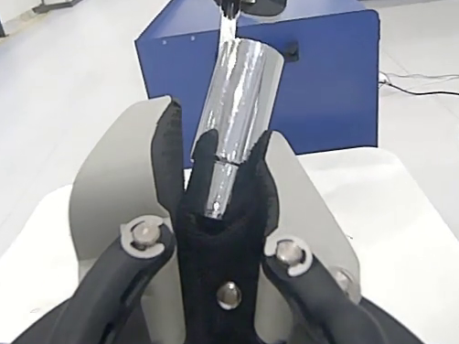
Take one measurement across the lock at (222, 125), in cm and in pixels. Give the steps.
Actual size ≈ 1.8 cm
Endpoints: (201, 120), (261, 136)
Size in the image = sqrt((261 - 201)^2 + (136 - 120)^2) = 62 px
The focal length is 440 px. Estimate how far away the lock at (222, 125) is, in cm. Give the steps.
Depth = focal length * actual size / size in the image = 440 * 1.8 / 62 = 12.8 cm
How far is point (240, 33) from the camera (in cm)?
72.7
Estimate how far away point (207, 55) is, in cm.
73.9
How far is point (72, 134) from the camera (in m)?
2.44
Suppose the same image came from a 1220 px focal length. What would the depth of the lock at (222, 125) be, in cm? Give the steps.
Depth = focal length * actual size / size in the image = 1220 * 1.8 / 62 = 35.4 cm
